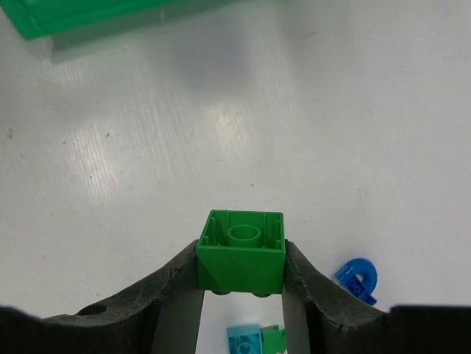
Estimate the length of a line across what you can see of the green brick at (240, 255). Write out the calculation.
Actual span ≈ 3.4 cm
Opposite edges: (239, 292), (242, 211)
Apparent span = √((242 − 239)² + (292 − 211)²) = 81 px
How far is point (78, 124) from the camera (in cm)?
31.0
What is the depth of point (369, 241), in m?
0.35
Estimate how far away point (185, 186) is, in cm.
32.5
